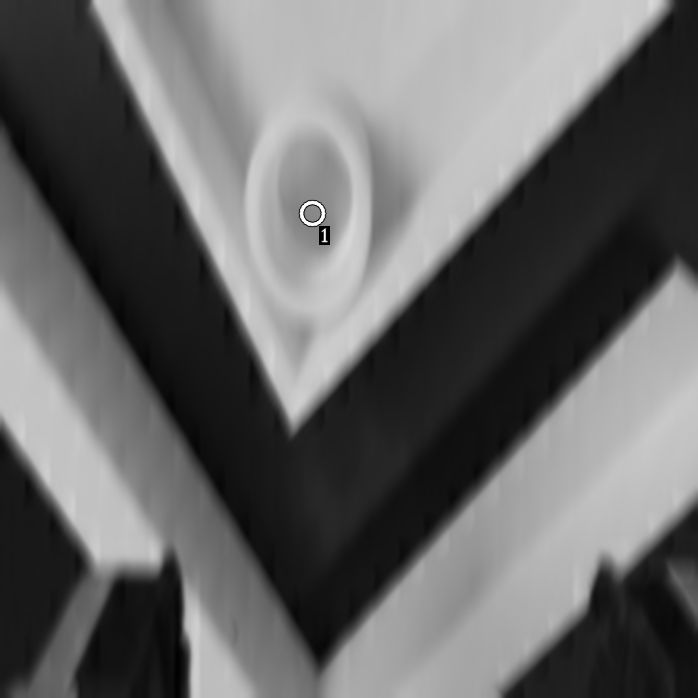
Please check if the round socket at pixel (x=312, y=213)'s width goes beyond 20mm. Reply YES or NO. YES
